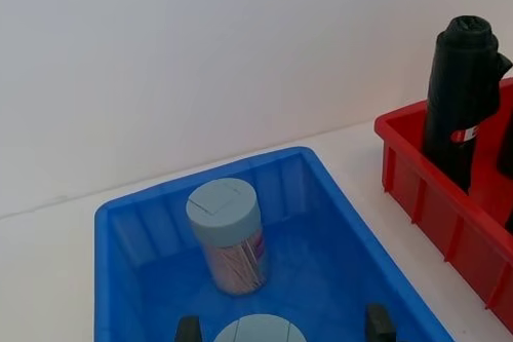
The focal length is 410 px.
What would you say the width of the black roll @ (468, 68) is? 0.047 metres
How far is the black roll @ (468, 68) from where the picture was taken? 0.256 metres
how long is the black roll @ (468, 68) 0.105 metres
